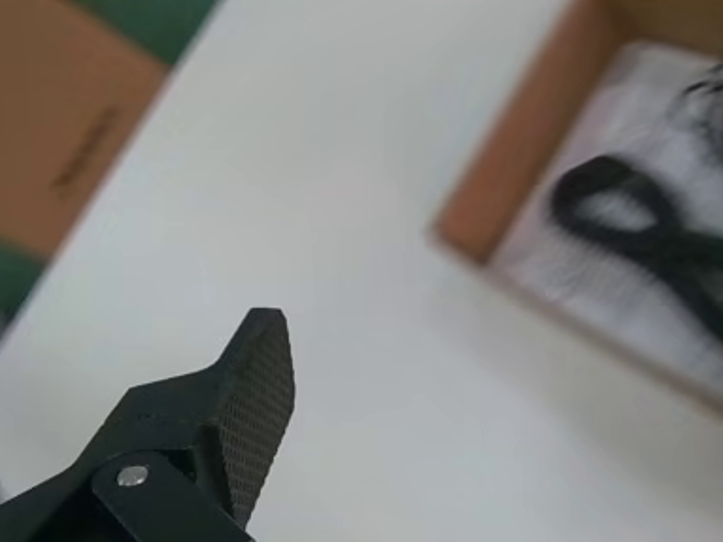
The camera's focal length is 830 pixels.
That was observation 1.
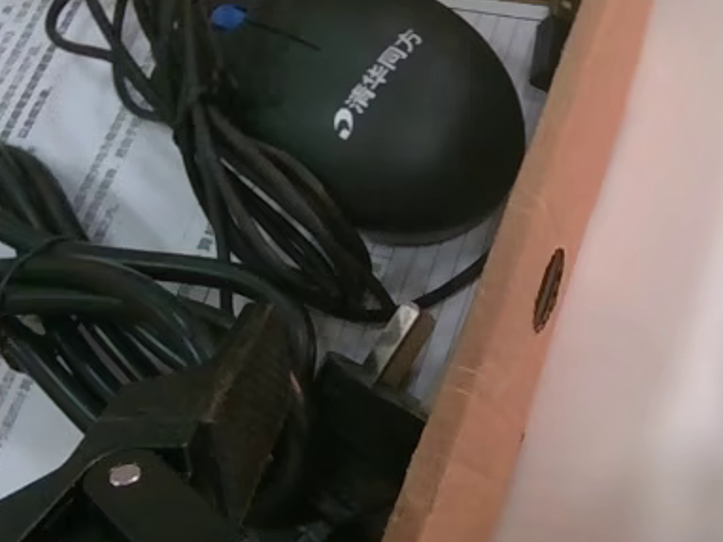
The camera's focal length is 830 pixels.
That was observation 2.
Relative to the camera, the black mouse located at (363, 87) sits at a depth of 18.7 centimetres.
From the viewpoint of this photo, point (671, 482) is 17.2 centimetres away.
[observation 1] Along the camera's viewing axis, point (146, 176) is 78.9 centimetres out.
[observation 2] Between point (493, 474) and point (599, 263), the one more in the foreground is point (493, 474).
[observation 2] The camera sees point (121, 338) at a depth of 19.8 centimetres.
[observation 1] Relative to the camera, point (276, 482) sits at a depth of 54.8 centimetres.
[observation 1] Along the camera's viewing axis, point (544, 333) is 44.3 centimetres out.
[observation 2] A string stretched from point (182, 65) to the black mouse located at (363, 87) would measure 4.5 centimetres.
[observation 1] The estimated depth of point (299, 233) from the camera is 61.6 centimetres.
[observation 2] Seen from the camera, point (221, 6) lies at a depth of 21.0 centimetres.
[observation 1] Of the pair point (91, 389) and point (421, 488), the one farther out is point (91, 389).
